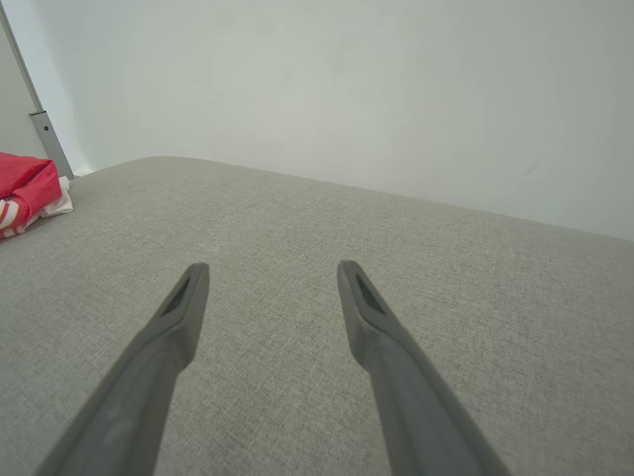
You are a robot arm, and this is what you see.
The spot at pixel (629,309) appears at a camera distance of 19 cm.
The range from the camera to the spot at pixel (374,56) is 47 cm.
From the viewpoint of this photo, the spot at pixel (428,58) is 44 cm away.
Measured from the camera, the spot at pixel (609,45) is 35 cm away.
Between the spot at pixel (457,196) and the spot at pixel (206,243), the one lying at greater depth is the spot at pixel (457,196).
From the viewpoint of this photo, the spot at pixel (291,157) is 60 cm away.
